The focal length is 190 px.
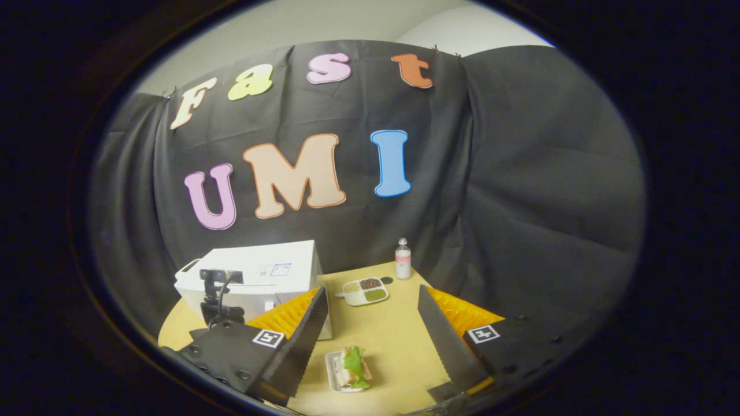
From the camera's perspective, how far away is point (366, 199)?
2.334ft

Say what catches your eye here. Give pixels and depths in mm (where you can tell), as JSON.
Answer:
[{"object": "microwave oven", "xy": [261, 274], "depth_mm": 375}, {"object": "small white tray", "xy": [333, 368]}, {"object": "small bottle", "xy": [403, 260], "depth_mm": 653}]

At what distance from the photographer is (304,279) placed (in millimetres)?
362

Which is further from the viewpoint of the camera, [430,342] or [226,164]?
[226,164]

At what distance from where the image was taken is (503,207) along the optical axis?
625mm

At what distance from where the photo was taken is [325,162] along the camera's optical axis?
0.624m

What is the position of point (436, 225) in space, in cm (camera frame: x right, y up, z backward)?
(31.7, -6.3, -83.6)

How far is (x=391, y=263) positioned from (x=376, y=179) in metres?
0.423

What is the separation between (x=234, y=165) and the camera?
1.784 ft

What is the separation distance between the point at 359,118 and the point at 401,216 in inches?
18.85

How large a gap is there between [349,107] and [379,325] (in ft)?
2.746

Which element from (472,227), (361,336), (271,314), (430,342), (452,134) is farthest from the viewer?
(472,227)

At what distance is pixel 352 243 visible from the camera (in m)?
0.753

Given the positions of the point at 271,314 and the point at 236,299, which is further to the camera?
the point at 236,299

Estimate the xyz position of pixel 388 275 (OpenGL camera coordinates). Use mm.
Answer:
(79, -288, -721)

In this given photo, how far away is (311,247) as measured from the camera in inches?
20.85

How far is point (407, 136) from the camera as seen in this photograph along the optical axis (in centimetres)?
66.6

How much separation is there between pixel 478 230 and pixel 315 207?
28.49 inches
